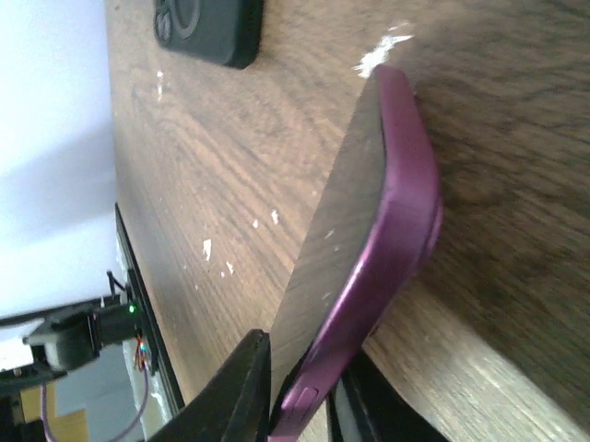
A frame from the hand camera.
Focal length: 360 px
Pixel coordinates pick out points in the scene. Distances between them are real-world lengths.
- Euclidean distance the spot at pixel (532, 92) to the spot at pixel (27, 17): 29.0 inches
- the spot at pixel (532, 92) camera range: 2.9 inches
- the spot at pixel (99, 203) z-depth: 30.8 inches
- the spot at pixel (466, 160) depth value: 3.4 inches
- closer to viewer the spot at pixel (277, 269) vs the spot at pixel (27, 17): The spot at pixel (277, 269)
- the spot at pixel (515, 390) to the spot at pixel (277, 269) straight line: 4.4 inches
